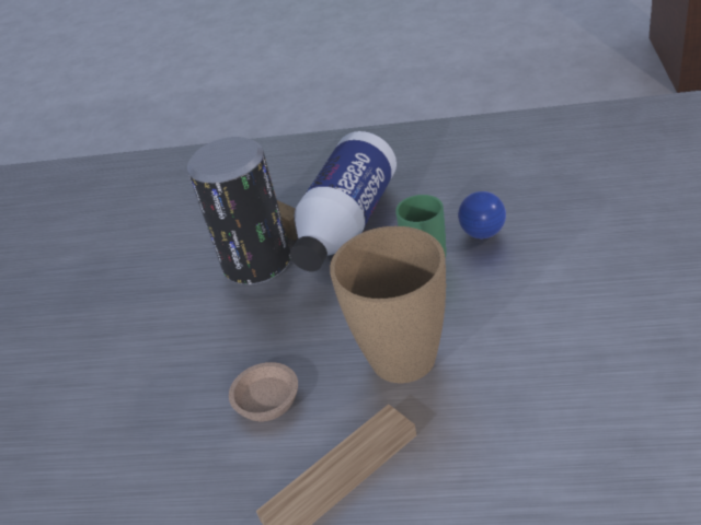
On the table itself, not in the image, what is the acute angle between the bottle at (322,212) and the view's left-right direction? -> 69°
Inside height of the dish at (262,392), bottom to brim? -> 0.01 m
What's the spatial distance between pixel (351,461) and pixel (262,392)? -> 0.11 m
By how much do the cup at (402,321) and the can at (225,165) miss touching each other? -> 0.12 m
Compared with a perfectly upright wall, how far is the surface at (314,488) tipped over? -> 90°
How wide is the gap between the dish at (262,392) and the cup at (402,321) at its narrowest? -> 0.05 m
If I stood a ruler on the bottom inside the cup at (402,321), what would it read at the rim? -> 0.09 m
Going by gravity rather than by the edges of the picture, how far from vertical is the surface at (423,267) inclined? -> 6°
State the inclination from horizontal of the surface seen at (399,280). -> 81°
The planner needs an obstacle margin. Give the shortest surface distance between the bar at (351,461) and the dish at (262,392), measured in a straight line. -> 0.06 m
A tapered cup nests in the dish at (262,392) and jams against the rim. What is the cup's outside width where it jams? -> 0.05 m
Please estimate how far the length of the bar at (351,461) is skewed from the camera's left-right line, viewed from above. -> 41°
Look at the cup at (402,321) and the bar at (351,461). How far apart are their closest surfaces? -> 0.03 m
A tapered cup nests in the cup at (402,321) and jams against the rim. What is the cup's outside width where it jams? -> 0.08 m
